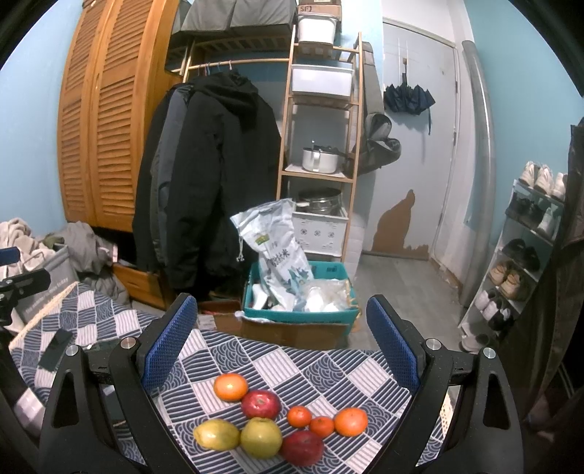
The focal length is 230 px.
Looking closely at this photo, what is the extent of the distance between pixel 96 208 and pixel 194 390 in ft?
3.157

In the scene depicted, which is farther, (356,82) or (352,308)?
(356,82)

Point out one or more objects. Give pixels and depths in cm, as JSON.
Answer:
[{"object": "tablecloth", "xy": [292, 364], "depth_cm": 43.0}]

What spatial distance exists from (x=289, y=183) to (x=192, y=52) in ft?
2.746

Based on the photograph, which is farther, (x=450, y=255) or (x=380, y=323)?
(x=450, y=255)

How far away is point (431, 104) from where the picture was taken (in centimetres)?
106.5

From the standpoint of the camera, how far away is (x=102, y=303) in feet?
1.628

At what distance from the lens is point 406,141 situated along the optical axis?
4.485 ft

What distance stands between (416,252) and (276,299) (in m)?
1.544

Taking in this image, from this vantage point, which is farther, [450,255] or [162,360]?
[450,255]

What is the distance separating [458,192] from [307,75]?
1.485 meters

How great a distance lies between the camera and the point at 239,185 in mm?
703

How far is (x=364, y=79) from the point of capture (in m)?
0.709

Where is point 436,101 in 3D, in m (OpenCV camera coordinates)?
(1.174, -1.028, 1.183)

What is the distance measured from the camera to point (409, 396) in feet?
1.095

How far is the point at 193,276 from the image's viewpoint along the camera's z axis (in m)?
0.739

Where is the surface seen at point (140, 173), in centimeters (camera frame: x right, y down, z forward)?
(-50.8, -22.6, 67.0)

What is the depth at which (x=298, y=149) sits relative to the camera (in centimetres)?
105.7
